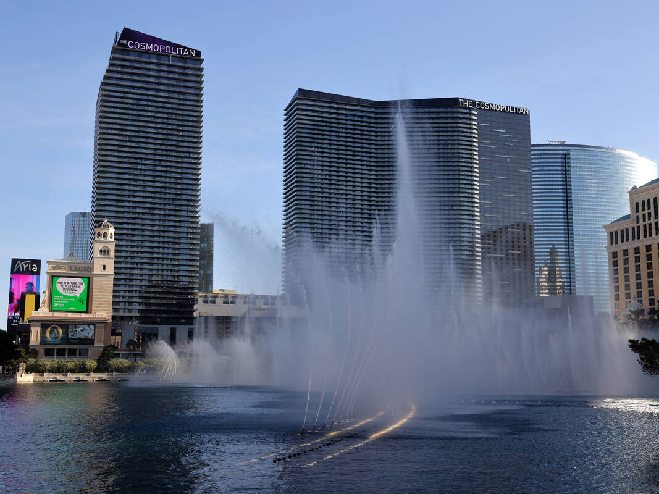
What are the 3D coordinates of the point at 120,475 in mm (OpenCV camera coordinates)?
(-9190, 10018, 30652)

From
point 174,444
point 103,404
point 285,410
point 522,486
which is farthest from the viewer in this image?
point 103,404

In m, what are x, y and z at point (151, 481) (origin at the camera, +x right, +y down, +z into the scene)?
(-7.47, 9.87, 29.34)

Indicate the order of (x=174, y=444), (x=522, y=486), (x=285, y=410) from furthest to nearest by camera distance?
(x=285, y=410) → (x=174, y=444) → (x=522, y=486)

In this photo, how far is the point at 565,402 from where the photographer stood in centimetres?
6291

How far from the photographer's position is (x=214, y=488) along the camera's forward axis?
91.6 ft

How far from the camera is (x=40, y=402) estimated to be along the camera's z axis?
71601 millimetres

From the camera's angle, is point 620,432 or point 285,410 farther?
point 285,410

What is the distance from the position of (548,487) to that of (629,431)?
18.4 meters

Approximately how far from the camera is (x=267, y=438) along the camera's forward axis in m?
41.5

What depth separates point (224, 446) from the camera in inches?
1537

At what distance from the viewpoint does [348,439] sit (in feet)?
131

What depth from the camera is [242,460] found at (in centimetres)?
3410

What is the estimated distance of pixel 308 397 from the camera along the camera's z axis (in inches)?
2562

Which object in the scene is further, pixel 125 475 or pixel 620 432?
pixel 620 432

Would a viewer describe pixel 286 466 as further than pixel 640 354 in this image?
No

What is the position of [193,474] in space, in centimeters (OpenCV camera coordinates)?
(-602, 1003, 3077)

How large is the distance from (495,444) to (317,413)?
19281mm

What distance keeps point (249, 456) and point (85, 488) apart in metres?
9.14

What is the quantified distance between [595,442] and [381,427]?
12847 millimetres

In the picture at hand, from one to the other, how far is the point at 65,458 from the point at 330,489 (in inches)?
611

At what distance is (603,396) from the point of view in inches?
2801

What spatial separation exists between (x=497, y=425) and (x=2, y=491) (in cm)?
3090
